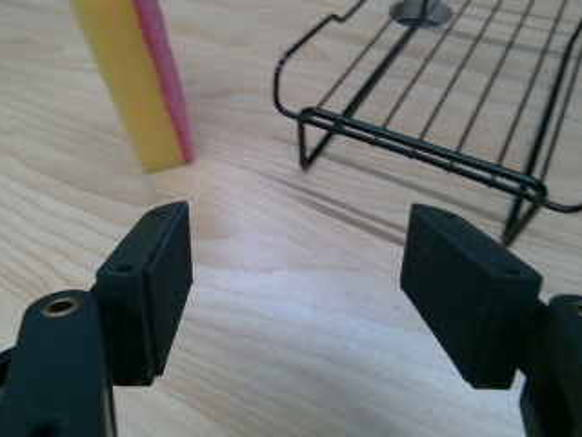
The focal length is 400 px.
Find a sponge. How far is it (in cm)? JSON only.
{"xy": [122, 22], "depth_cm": 16.3}
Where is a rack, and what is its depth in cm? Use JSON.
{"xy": [497, 50], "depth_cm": 28.1}
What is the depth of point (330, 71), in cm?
27.9
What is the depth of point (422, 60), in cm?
28.1
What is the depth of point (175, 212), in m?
0.094
